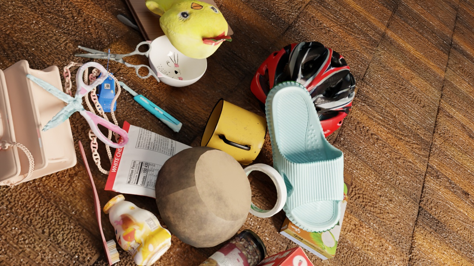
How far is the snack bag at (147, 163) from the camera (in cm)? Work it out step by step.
Edges: (151, 131), (126, 194)
Physical span across the line of sight: about 11.2 cm
Span in pixels = sqrt((151 - 126)^2 + (194 - 131)^2) = 68 px
Focal length: about 340 px
Depth = focal length * physical span / span in pixels = 340 * 11.2 / 68 = 56.0 cm
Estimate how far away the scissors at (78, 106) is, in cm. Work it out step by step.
Edges: (88, 62), (114, 147)
Physical span across the line of sight: about 13.3 cm
Span in pixels = sqrt((114 - 88)^2 + (147 - 62)^2) = 89 px
Depth = focal length * physical span / span in pixels = 340 * 13.3 / 89 = 50.8 cm
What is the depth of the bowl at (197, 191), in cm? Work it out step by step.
Edges: (203, 147), (203, 247)
Physical span across the line of sight: about 16.0 cm
Span in pixels = 247 - 147 = 100 px
Depth = focal length * physical span / span in pixels = 340 * 16.0 / 100 = 54.4 cm
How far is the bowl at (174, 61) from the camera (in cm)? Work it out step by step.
Edges: (149, 44), (203, 74)
Physical span across the line of sight: about 12.3 cm
Span in pixels = sqrt((203 - 149)^2 + (74 - 44)^2) = 62 px
Depth = focal length * physical span / span in pixels = 340 * 12.3 / 62 = 67.5 cm
